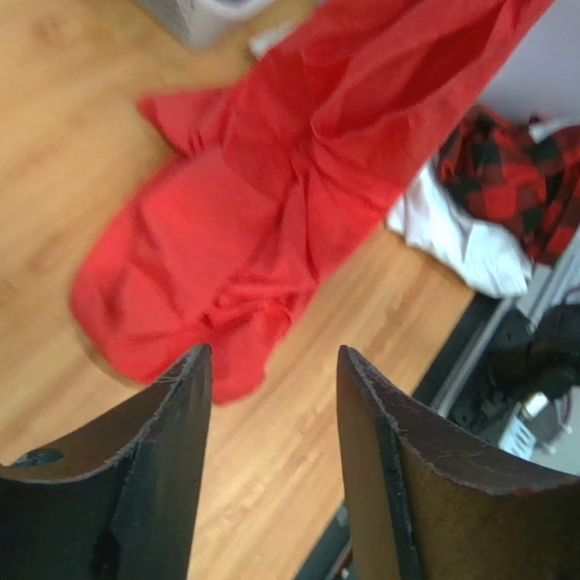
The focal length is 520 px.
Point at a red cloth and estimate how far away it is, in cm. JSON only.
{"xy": [306, 143], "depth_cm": 58.7}
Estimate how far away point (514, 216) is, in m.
0.632
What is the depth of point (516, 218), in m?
0.636
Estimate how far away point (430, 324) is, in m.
0.632
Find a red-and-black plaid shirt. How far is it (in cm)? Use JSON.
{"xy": [517, 180], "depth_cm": 62.2}
